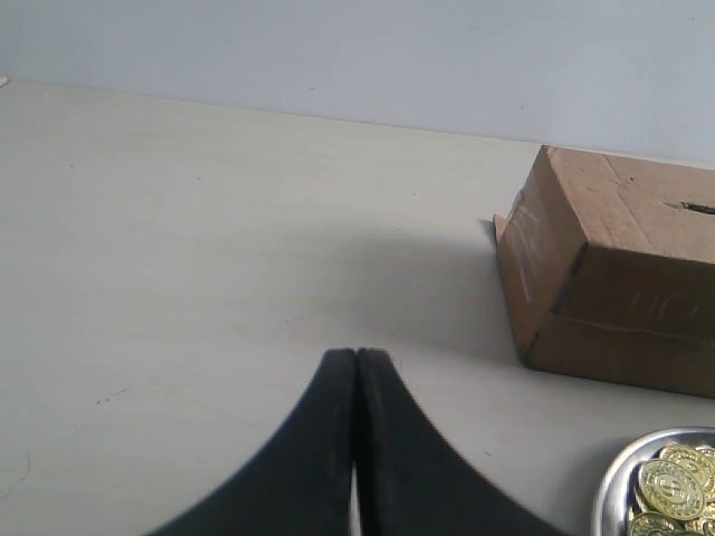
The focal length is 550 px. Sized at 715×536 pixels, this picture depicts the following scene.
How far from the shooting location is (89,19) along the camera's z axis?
60.4cm

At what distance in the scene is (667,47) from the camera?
0.621 m

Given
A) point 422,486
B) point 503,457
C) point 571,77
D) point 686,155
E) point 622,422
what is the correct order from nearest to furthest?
1. point 422,486
2. point 503,457
3. point 622,422
4. point 571,77
5. point 686,155

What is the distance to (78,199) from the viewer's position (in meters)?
0.467

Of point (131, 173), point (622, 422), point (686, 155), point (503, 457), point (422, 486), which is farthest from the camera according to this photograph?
point (686, 155)

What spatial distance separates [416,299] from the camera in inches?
16.28

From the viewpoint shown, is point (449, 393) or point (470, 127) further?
point (470, 127)

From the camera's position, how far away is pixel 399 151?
2.032 feet

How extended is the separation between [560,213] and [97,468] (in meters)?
0.301

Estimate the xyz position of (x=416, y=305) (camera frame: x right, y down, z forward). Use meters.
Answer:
(0.045, 0.046, 0.408)

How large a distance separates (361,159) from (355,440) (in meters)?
0.510

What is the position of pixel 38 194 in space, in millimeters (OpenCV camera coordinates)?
(-265, -40, 464)

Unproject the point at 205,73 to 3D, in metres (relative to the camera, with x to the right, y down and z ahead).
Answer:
(-0.173, -0.196, 0.638)

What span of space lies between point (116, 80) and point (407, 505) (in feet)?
2.237

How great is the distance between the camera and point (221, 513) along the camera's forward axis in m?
0.061

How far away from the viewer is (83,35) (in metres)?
0.613

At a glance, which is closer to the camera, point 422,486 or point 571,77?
point 422,486

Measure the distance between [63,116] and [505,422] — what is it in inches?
20.91

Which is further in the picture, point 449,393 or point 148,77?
point 148,77

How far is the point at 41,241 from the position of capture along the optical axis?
41.6 cm

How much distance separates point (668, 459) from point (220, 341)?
0.891ft

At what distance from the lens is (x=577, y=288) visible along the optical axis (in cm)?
32.6

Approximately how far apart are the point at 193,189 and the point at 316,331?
0.207m
